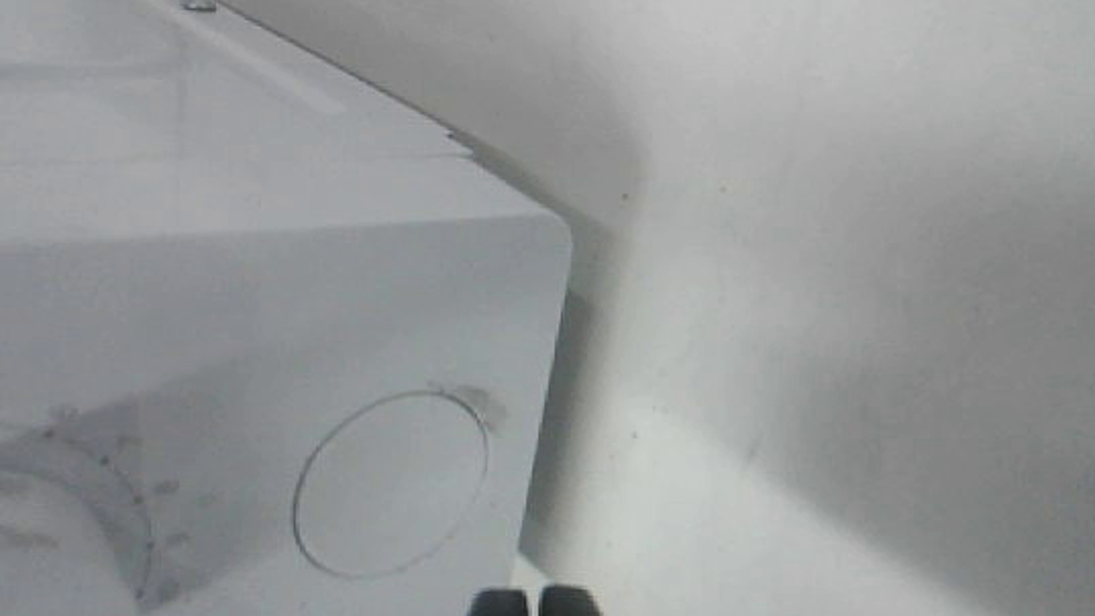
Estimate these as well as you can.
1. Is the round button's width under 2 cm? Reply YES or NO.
NO
